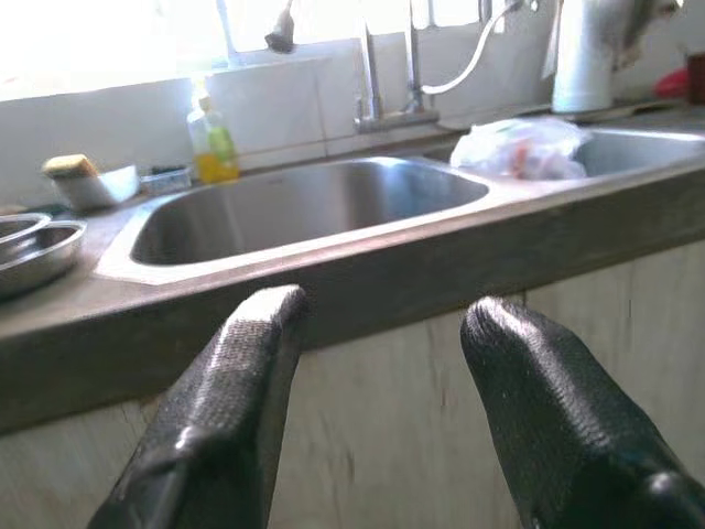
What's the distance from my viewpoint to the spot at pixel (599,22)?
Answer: 32.4 inches
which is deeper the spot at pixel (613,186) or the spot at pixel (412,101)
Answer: The spot at pixel (412,101)
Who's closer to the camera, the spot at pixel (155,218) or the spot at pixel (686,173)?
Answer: The spot at pixel (686,173)
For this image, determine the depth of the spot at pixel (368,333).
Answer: 16.3 inches
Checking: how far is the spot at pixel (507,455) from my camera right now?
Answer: 3.2 inches
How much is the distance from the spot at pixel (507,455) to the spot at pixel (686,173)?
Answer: 19.6 inches
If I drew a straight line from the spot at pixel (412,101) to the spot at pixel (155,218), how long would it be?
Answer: 18.8 inches
